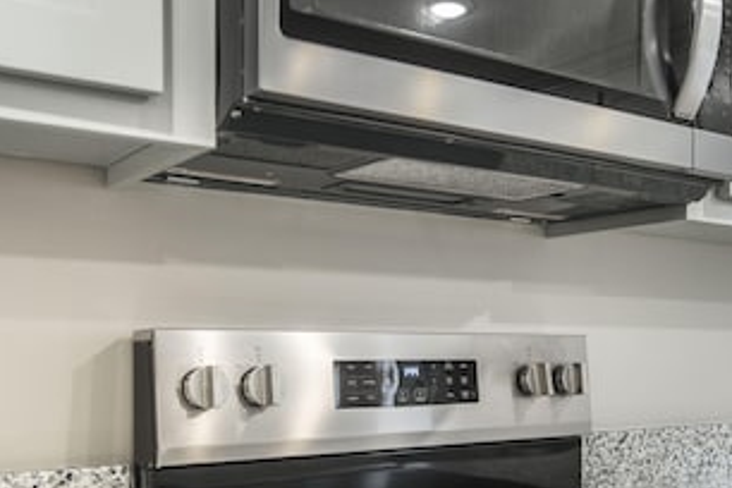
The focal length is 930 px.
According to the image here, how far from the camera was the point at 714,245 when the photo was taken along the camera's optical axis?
1668 mm

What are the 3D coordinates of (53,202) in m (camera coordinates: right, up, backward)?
(-0.34, 0.04, -1.06)

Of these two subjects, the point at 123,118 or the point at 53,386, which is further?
the point at 53,386

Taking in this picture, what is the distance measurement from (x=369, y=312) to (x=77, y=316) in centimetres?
39

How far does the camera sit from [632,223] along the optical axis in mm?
1331

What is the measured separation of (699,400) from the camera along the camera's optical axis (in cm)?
160

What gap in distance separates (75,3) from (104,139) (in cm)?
13

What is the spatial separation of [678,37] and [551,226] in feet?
1.27

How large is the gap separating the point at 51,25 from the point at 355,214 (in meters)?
0.55

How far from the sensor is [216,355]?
1.05 metres

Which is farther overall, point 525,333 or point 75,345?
point 525,333

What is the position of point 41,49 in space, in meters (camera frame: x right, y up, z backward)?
(-0.26, 0.16, -0.80)

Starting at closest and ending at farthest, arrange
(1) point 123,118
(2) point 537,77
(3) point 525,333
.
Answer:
(1) point 123,118 → (2) point 537,77 → (3) point 525,333

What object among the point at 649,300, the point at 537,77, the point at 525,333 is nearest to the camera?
the point at 537,77

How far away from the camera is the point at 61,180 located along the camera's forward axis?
1.07 meters

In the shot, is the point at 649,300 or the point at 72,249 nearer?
the point at 72,249

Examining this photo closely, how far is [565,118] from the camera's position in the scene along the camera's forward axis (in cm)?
103

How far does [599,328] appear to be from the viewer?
4.92 feet

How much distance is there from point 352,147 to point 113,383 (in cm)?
40

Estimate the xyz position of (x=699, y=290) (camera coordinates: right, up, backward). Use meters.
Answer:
(0.60, -0.08, -1.64)

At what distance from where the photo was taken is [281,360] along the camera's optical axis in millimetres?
1086

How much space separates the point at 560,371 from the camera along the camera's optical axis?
1316mm

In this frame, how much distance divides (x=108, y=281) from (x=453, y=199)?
46 cm
